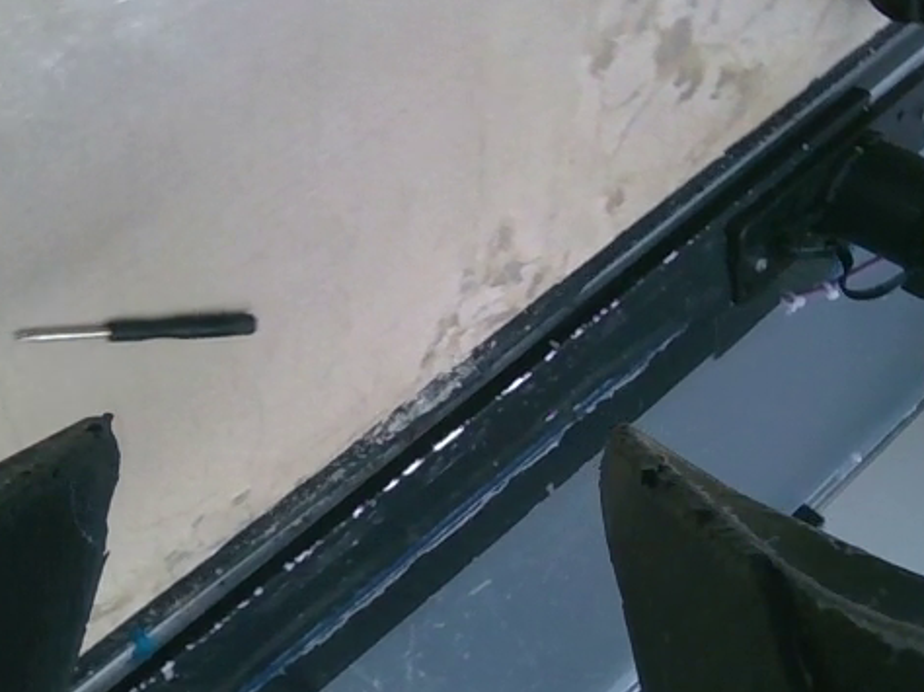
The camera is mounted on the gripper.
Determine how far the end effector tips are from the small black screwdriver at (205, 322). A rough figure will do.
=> 0.16 metres
